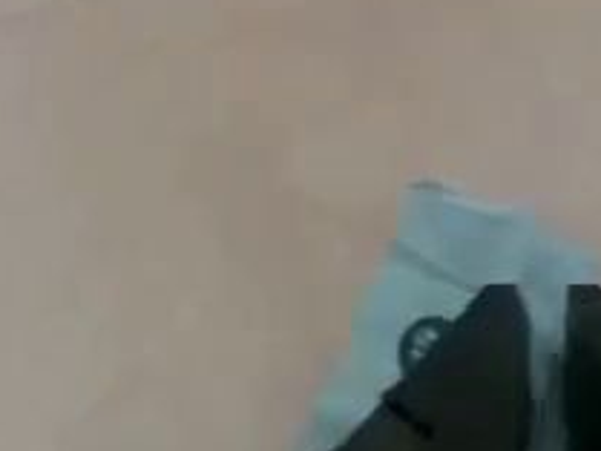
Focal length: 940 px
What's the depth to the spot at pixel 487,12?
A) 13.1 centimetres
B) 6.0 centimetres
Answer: A) 13.1 centimetres
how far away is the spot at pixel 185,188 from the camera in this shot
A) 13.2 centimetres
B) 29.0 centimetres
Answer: A) 13.2 centimetres
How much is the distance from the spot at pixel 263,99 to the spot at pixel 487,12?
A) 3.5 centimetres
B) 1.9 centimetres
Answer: A) 3.5 centimetres
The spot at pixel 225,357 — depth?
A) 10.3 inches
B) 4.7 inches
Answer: B) 4.7 inches
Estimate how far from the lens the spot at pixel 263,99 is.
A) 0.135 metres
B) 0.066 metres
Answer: A) 0.135 metres
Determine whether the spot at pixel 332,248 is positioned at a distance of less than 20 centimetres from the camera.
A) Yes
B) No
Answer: A) Yes
